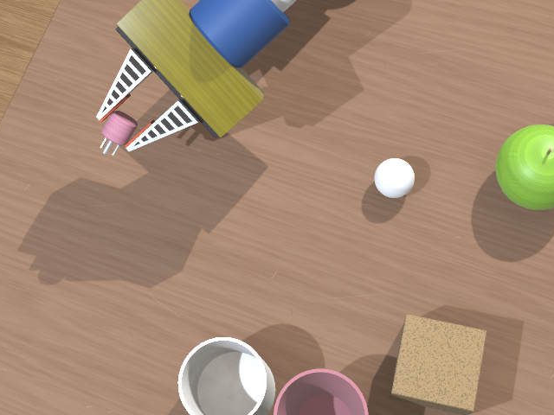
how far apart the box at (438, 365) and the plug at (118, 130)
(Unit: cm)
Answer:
35.5 centimeters
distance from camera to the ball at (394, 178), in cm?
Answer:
82.9 centimeters
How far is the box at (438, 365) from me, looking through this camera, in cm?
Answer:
75.3 centimeters
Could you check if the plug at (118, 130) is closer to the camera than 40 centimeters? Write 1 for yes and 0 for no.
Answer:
0
